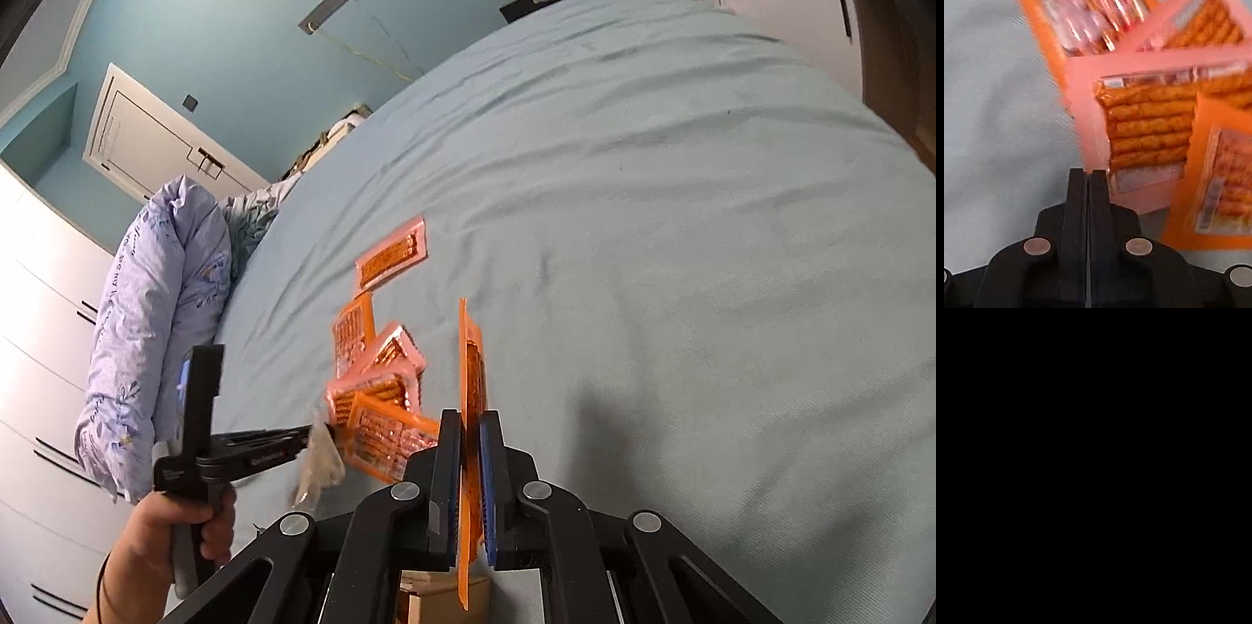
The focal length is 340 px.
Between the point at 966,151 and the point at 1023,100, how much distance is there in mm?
34

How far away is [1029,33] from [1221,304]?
133 mm

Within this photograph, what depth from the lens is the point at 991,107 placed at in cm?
14.2

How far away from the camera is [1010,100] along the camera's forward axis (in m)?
0.14

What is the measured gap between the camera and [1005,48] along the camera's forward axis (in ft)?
0.47

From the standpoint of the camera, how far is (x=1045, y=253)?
0.264 feet

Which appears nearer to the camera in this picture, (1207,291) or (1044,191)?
(1207,291)

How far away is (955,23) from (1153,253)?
133mm

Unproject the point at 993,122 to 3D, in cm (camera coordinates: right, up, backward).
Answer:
(-4.5, 1.3, -14.2)

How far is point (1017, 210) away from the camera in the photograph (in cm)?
14.1

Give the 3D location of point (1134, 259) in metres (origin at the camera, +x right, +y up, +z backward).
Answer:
(0.009, -0.026, -0.079)

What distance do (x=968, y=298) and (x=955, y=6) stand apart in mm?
132

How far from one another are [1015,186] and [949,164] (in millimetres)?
31

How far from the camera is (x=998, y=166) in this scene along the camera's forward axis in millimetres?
141

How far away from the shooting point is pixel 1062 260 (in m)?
0.08

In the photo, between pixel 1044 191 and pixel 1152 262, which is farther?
pixel 1044 191

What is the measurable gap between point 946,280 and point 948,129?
0.09 metres

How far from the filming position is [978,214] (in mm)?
139

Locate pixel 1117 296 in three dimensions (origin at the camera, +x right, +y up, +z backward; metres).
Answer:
(0.005, -0.034, -0.074)

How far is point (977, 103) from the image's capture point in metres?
0.14
